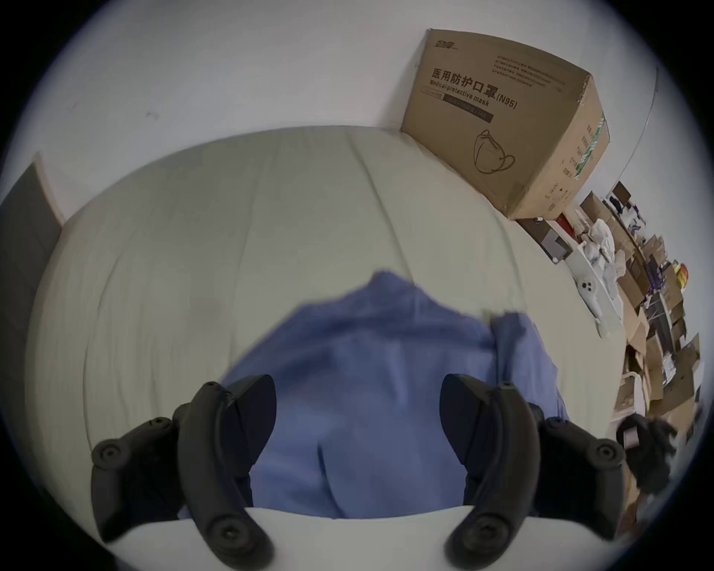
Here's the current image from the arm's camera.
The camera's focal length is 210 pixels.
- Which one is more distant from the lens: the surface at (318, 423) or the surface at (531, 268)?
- The surface at (531, 268)
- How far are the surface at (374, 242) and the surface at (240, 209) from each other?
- ~8.7in
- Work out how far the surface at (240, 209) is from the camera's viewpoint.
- ~11.6in
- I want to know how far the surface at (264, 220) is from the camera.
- ~11.3in
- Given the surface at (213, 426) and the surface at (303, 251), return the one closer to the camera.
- The surface at (213, 426)
